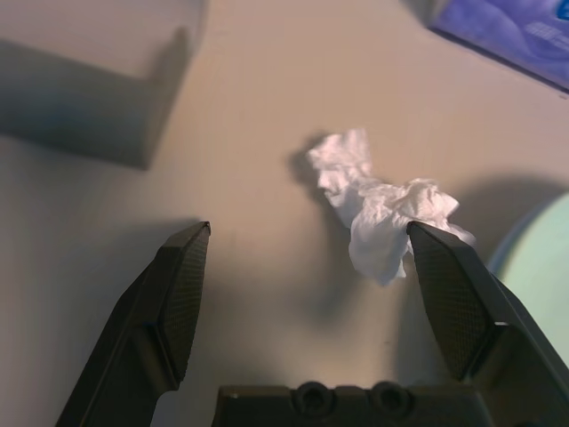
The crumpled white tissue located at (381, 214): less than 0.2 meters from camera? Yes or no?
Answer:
Yes
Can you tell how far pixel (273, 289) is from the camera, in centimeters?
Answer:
13.5
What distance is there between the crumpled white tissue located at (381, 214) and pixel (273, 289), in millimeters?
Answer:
50
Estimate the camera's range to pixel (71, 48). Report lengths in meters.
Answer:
0.154
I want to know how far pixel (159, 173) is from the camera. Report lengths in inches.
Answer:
5.6
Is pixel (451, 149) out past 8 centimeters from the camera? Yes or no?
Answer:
Yes
